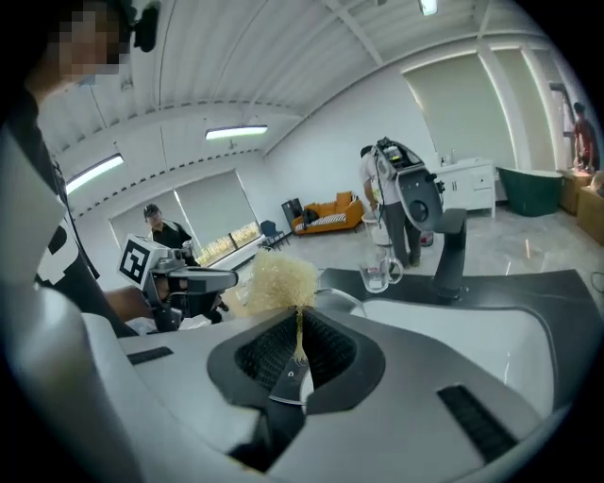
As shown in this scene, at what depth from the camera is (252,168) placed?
3853mm

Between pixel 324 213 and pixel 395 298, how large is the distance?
314.9 cm

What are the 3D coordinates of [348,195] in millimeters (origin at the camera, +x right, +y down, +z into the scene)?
(997, -909, 2892)

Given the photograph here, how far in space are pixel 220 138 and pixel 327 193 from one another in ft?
8.83

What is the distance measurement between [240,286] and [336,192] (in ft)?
9.12

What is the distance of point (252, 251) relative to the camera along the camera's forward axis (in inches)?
147.91

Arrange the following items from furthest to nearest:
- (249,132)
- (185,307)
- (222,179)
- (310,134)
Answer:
(222,179)
(310,134)
(249,132)
(185,307)

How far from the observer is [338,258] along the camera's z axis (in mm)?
2070

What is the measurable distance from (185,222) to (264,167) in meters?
2.73

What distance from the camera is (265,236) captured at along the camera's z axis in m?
3.60

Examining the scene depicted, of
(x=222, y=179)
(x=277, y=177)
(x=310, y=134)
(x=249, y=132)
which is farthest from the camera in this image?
(x=277, y=177)

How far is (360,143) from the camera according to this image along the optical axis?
2.33 m

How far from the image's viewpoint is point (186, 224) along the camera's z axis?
9.439ft

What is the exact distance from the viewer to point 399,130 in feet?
5.86

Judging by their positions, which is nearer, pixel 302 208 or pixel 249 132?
pixel 249 132

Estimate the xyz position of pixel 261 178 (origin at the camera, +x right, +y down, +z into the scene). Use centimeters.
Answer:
(-121.2, -180.2, 404.1)

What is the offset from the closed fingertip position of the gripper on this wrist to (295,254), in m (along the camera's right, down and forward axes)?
(-0.119, 0.275, 2.793)

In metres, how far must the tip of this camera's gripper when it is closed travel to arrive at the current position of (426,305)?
0.32

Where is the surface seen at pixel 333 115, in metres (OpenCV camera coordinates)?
(0.638, -2.481, 2.317)

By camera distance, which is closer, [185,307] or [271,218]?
[185,307]

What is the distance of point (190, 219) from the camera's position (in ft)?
9.63

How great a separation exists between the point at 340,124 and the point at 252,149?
8.388 feet

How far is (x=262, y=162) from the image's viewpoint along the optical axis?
4.03 meters

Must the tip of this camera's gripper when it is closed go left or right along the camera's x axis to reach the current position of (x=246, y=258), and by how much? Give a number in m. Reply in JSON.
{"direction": "left", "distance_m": 1.463}

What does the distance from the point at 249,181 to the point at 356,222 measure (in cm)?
312.2

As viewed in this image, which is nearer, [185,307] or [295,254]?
[185,307]

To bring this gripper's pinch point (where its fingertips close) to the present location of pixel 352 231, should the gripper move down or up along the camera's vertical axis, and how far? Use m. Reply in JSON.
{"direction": "up", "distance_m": 0.189}
